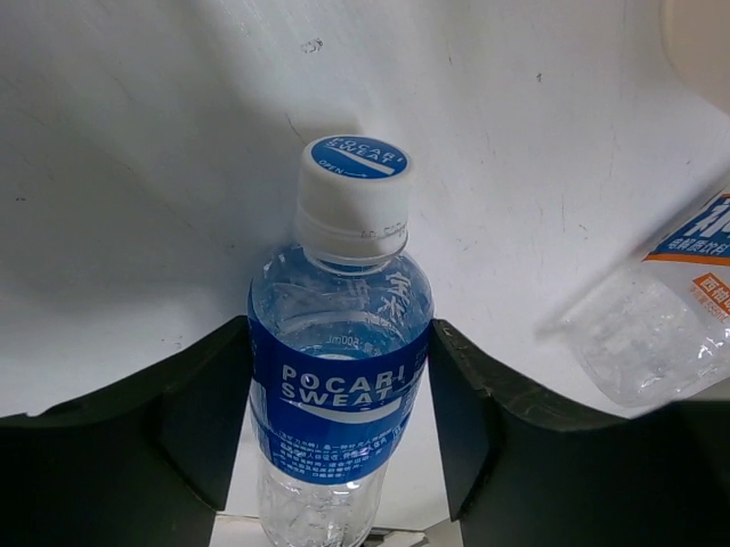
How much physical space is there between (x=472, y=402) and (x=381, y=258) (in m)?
0.049

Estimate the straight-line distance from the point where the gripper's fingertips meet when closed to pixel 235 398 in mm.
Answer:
42

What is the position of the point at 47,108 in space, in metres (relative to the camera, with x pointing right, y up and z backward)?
(-0.070, 0.038, -0.100)

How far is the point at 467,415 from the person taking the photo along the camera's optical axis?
3.63 inches

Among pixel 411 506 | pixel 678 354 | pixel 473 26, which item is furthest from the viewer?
pixel 411 506

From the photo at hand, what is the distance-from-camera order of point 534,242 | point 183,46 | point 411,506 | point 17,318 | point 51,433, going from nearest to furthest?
point 51,433 → point 183,46 → point 17,318 → point 534,242 → point 411,506

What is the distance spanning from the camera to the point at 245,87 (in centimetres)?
11.2

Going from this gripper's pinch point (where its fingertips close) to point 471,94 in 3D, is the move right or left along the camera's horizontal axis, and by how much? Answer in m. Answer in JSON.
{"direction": "right", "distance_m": 0.041}

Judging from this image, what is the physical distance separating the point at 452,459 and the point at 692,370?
221mm

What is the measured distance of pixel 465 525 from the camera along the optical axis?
0.316ft

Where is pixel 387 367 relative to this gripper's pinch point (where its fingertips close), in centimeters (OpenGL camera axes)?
(1.4, -0.8, 2.5)

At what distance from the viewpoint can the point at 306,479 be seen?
0.495 ft

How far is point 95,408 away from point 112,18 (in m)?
0.078

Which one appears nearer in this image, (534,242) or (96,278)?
(96,278)

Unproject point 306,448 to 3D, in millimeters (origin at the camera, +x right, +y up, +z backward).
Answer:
(-16, -53, -139)

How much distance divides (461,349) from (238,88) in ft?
0.281

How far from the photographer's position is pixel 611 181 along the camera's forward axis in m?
0.197

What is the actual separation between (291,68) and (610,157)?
14.1 cm

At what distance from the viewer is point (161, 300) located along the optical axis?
156 millimetres

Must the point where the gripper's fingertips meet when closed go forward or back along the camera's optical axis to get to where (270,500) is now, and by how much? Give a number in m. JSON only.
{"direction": "forward", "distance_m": 0.030}

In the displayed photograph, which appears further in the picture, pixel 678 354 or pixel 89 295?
pixel 678 354

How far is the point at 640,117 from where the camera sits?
0.562 feet

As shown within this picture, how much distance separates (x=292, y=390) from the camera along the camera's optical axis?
5.00 inches

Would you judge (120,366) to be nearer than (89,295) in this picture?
No

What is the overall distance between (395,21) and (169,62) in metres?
0.056

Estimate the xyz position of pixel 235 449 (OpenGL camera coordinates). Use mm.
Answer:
(-33, -47, -123)

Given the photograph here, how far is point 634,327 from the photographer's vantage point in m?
0.261
